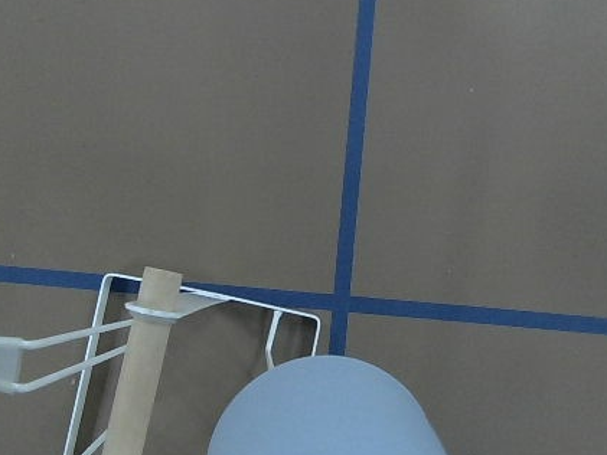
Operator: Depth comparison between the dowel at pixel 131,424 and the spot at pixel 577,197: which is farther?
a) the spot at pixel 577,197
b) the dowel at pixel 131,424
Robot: a) the spot at pixel 577,197
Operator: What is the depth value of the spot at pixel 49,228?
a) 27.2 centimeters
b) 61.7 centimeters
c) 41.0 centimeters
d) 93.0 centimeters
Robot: c) 41.0 centimeters
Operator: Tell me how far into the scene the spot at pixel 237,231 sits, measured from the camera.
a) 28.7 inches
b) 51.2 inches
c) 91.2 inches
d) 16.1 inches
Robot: d) 16.1 inches
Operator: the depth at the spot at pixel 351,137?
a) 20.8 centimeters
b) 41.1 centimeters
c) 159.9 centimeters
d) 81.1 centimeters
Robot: b) 41.1 centimeters
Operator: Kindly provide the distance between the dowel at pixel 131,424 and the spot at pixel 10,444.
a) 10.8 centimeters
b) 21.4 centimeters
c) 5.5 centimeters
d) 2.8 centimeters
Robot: b) 21.4 centimeters
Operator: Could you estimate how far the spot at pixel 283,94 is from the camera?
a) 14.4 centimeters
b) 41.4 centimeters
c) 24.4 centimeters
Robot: b) 41.4 centimeters
